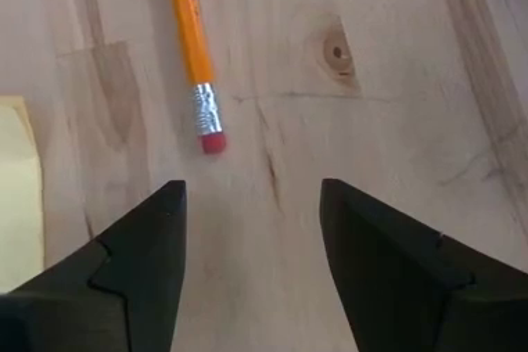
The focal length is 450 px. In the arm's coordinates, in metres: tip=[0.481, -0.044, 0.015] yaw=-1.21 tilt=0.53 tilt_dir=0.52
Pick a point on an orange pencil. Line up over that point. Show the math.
Orange pencil: at (209, 135)
Where the gripper would land: (263, 205)
Offset right in the picture ≈ -0.016 m
Offset up in the picture ≈ 0.020 m
Picture right, in the arm's axes = (cos(yaw), sin(yaw)) = (cos(-1.21), sin(-1.21)) = (0.353, -0.936)
Picture up, in the arm's axes = (-sin(yaw), cos(yaw)) = (0.936, 0.353)
Move = offset right * picture right + offset up * picture up = -0.016 * (0.353, -0.936) + 0.020 * (0.936, 0.353) = (0.013, 0.022) m
Goal = tip + move = (0.481, -0.044) + (0.013, 0.022) = (0.494, -0.022) m
Length of the move = sqrt(0.013^2 + 0.022^2) = 0.026 m
Lined up already (within 0.02 m)? 0.026 >= 0.02, so no
